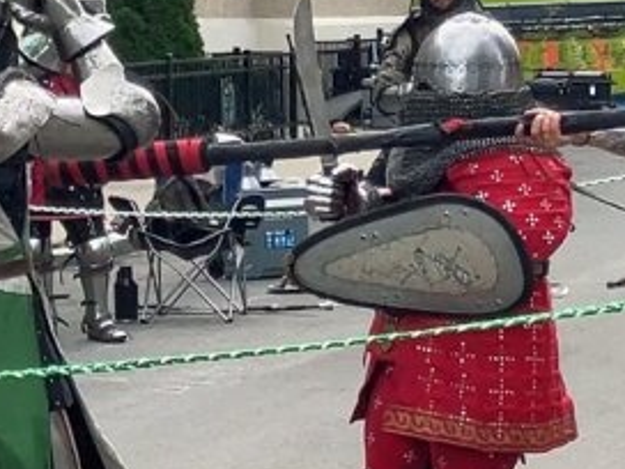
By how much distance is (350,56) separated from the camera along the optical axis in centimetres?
2705

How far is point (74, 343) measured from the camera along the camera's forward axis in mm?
12267

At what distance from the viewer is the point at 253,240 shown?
14.4 metres

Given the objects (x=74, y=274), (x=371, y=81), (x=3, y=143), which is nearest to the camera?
(x=3, y=143)

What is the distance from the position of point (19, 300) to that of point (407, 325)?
1.15m

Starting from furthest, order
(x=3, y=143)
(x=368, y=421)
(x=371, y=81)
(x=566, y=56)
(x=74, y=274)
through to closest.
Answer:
(x=566, y=56)
(x=74, y=274)
(x=371, y=81)
(x=368, y=421)
(x=3, y=143)

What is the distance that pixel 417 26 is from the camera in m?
11.0

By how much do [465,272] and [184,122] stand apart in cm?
1704

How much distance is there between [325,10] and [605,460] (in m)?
21.3

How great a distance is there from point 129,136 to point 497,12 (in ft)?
89.2

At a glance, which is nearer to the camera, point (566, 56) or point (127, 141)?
point (127, 141)

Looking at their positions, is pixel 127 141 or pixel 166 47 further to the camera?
pixel 166 47

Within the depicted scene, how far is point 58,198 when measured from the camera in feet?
39.4

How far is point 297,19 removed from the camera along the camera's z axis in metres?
5.76

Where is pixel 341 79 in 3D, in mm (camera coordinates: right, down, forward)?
(336, -1814, 26747)

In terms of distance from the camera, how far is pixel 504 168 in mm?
5932

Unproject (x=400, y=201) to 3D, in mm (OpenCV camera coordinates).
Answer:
(231, -87, 5968)

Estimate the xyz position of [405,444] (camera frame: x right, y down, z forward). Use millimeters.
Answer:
(246, 556, 6038)

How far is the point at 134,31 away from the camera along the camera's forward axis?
23844mm

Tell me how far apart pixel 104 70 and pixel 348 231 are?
0.85m

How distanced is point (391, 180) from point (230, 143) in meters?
0.79

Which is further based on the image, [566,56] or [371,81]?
[566,56]

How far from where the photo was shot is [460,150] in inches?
233
